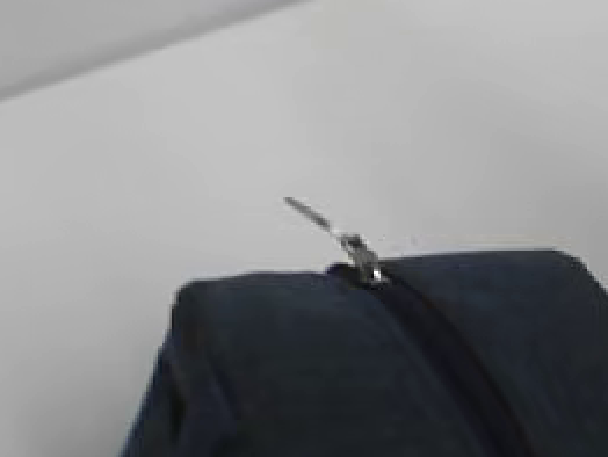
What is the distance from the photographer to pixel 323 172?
534 millimetres

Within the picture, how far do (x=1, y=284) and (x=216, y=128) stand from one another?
0.417 ft

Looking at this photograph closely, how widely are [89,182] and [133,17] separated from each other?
9.1cm

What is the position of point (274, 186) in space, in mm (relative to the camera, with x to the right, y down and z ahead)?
(-13, -19, 528)

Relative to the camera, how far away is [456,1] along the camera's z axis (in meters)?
0.63

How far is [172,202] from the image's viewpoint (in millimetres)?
522

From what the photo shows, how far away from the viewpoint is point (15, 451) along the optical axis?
17.57 inches

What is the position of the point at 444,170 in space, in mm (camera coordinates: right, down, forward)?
(67, -28, 541)

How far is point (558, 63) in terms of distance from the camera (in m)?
0.60

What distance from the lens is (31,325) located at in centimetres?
48.1

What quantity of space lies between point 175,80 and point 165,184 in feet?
0.23

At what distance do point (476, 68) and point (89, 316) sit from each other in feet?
0.80

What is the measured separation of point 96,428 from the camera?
17.83 inches

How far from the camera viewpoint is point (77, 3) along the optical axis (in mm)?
535

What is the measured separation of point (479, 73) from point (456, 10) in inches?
2.03

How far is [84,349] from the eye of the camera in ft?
1.56

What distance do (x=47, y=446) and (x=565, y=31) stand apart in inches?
13.99

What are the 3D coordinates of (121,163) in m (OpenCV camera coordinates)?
(-0.086, -0.031, 0.539)
